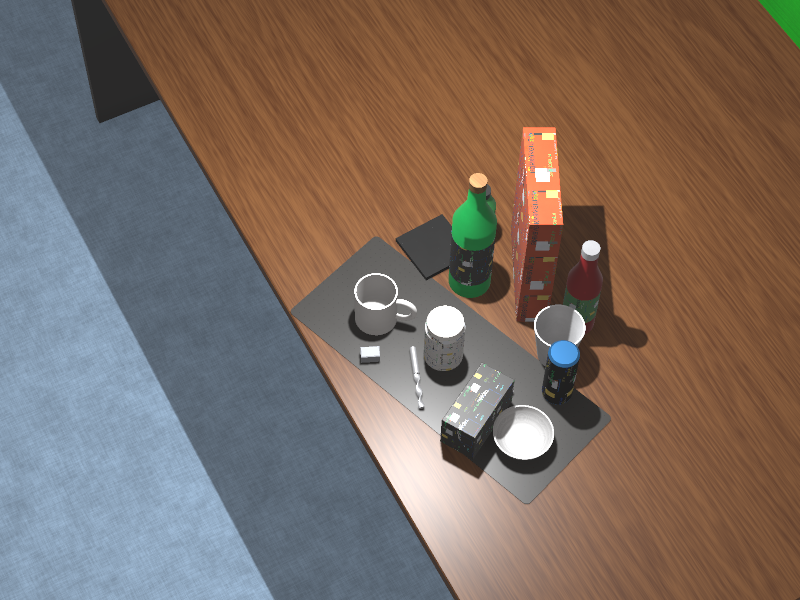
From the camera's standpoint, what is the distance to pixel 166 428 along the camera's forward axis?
3.634 meters

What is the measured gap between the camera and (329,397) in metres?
3.680

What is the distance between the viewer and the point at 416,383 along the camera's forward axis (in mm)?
2959

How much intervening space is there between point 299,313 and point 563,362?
49.8 centimetres

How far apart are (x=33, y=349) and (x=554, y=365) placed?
4.523 ft

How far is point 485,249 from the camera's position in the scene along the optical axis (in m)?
2.943

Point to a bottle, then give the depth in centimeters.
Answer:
(585,284), 289.7 centimeters

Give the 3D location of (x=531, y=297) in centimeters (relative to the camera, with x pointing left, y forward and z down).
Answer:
(-22.7, 297.1, -0.4)

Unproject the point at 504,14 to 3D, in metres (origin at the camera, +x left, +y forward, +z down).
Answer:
(-0.208, 3.425, -0.569)

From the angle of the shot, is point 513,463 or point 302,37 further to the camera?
point 302,37

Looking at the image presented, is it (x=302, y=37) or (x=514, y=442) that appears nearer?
(x=514, y=442)

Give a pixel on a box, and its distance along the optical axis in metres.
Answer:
(476, 410), 2.852 metres

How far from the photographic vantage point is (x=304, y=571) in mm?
3464

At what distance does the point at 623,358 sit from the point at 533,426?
8.48 inches

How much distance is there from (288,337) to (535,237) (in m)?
1.068

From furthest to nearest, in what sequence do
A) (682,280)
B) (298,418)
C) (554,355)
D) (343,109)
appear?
1. (298,418)
2. (343,109)
3. (682,280)
4. (554,355)

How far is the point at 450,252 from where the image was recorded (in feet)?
9.852

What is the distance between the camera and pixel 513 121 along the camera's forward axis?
3.280 m

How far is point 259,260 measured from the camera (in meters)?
3.101
